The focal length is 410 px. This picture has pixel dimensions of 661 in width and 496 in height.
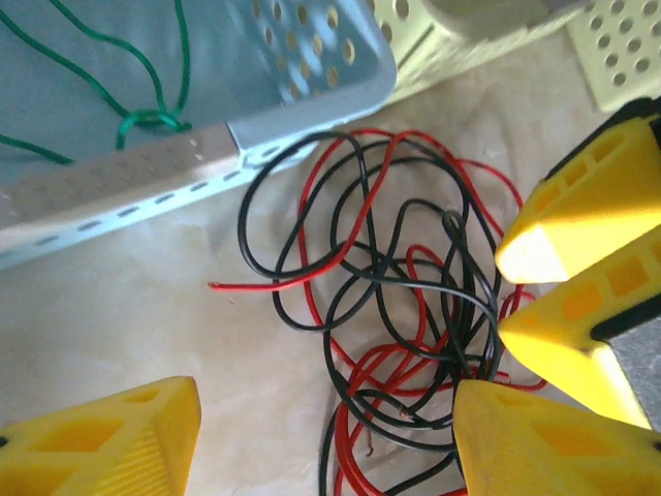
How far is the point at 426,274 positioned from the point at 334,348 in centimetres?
6.7

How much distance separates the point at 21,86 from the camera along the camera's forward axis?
6.81 inches

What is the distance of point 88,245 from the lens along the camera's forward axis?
0.563ft

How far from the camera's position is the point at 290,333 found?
19.2 cm

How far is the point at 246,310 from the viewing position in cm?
18.8

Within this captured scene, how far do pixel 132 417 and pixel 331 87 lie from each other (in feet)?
0.462

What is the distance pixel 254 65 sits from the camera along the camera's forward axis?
210 millimetres

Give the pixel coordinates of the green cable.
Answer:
[143, 116]

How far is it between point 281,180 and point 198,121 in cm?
4.9

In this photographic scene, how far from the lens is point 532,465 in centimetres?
6.1

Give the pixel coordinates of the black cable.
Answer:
(244, 217)

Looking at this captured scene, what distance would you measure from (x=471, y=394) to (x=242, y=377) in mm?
121

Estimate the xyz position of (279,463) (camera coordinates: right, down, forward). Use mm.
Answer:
(-19, 93, 178)

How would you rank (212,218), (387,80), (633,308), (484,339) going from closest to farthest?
(633,308) < (387,80) < (212,218) < (484,339)

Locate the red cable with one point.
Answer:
[255,287]

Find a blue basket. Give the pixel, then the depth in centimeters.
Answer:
(155, 176), 10.4 centimeters

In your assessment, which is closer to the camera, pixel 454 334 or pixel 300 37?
pixel 300 37

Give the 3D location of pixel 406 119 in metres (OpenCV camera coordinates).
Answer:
(0.049, -0.079, 0.241)

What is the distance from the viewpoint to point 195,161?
10.8 cm

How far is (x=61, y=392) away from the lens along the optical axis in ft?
0.516

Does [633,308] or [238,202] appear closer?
[633,308]
